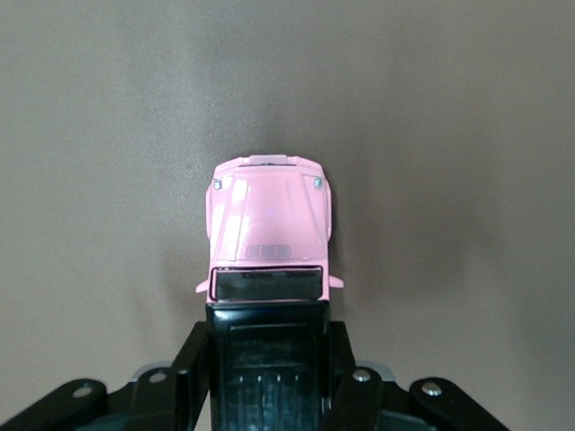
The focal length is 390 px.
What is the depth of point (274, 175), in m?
0.148
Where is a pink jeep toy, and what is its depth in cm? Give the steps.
Pixel: (266, 200)
Opposite edges: (266, 156), (270, 300)
Apparent span = √((270 − 266)² + (300 − 156)²) = 144 px
Real span ≈ 5.5 cm
Depth = focal length × real span / apparent span = 390 × 5.5 / 144 = 14.9 cm
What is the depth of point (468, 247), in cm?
18.4
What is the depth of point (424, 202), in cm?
18.1
